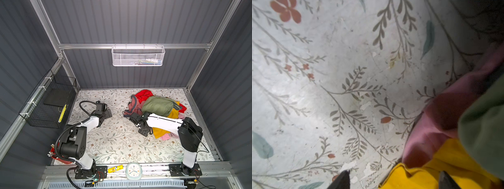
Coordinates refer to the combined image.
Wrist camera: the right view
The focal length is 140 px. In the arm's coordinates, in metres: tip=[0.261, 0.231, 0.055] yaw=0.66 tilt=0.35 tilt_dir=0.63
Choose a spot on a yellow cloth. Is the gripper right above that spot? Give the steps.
Yellow cloth: pixel (418, 182)
Going straight down, the gripper lands at: (375, 131)
Gap right in the picture ≈ 0.031 m
Gap up in the picture ≈ -0.042 m
Picture right, in the arm's axes = (cos(yaw), sin(yaw)) = (cos(0.66), sin(0.66)) = (0.790, 0.613)
Picture up, in the arm's axes = (-sin(yaw), cos(yaw)) = (-0.613, 0.790)
Move = gap right × picture right + gap up × picture up = 0.031 × (0.790, 0.613) + (-0.042) × (-0.613, 0.790) = (0.050, -0.014) m
New position = tip + move = (0.261, 0.231) + (0.050, -0.014) = (0.311, 0.217) m
Distance to move = √(0.050² + (-0.014)²) = 0.052 m
Lined up (within 0.02 m)? 0.052 ≥ 0.02, so no
